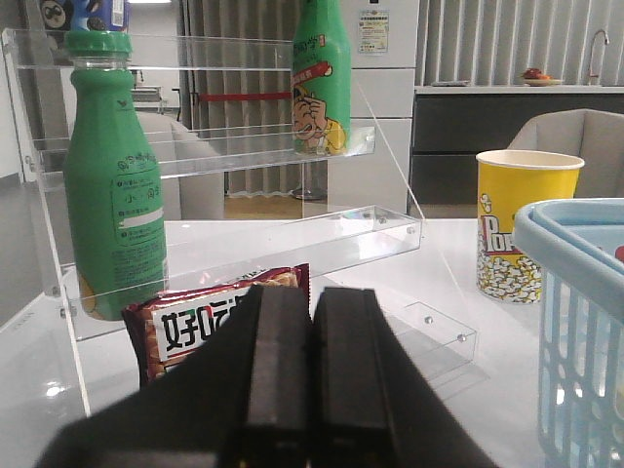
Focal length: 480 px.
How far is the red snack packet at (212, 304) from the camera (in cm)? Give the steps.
Physical size ≈ 12.6 cm
Edge pixels: (133, 347), (282, 267)
Apparent size = √((282 - 133)² + (347 - 267)²) = 169 px
Depth = focal length × physical size / apparent size = 480 × 12.6 / 169 = 35.8 cm
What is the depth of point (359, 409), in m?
0.070
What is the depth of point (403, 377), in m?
0.080
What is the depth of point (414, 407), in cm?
7.2
